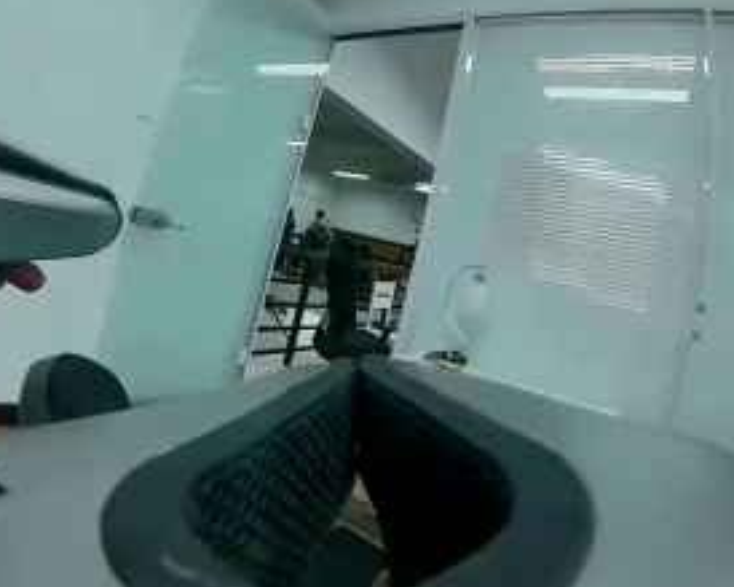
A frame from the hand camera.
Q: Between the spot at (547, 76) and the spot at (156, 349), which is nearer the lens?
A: Going with the spot at (547, 76).
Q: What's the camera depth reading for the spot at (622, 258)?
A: I'd estimate 1.36 metres.
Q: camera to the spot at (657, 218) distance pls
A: About 1.28 metres from the camera.
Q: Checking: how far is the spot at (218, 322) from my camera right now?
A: Close to 2.18 metres.
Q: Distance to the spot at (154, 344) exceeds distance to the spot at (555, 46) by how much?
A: 0.47 metres, approximately.
